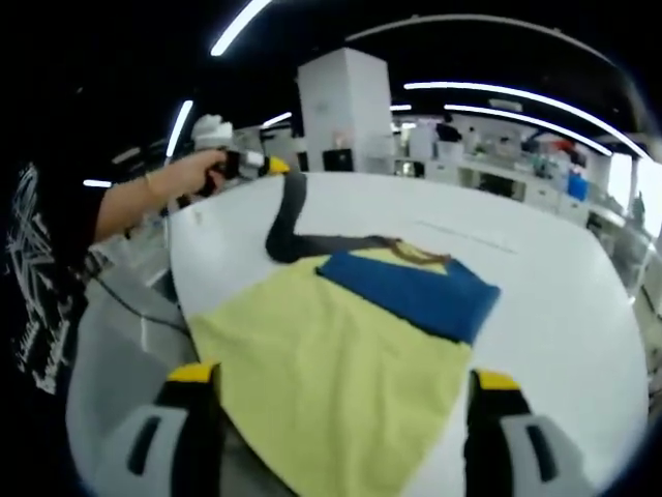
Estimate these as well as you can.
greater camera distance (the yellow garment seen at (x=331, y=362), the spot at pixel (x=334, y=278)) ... the spot at pixel (x=334, y=278)
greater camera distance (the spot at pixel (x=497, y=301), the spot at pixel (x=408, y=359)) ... the spot at pixel (x=497, y=301)
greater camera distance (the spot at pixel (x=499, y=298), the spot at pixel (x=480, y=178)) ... the spot at pixel (x=480, y=178)
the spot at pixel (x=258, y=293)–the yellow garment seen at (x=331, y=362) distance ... 18.9 centimetres
